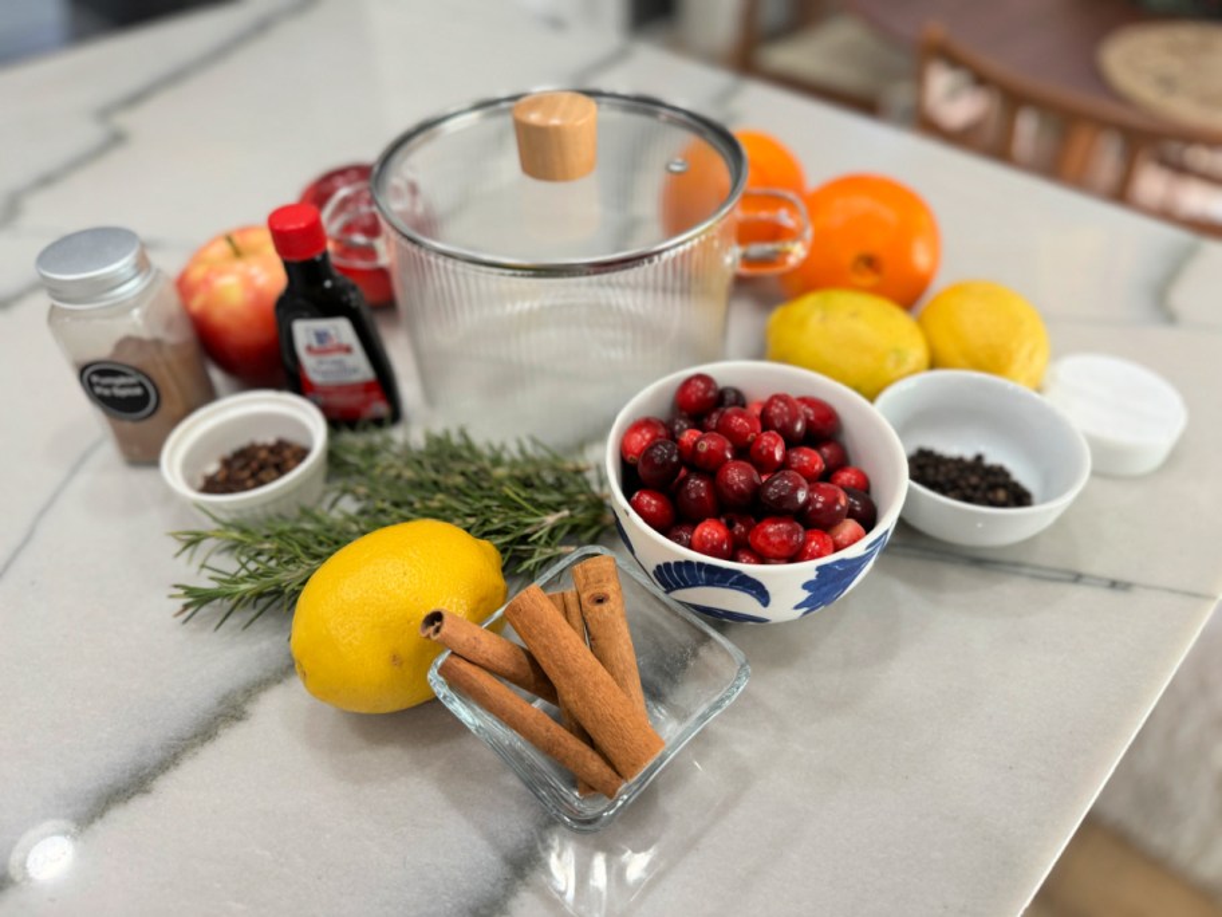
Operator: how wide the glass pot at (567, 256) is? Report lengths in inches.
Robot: That'd be about 7.5in.
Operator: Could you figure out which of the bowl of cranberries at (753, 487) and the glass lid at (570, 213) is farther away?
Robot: The glass lid sits farther back.
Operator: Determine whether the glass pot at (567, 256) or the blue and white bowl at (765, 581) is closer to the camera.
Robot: The blue and white bowl is closer.
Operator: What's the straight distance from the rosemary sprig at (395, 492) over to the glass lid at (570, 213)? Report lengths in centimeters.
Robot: approx 15.2cm
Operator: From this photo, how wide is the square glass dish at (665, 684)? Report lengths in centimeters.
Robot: I'd estimate 8.5cm.
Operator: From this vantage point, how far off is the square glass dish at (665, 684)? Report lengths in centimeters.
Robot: 49.0cm, roughly.
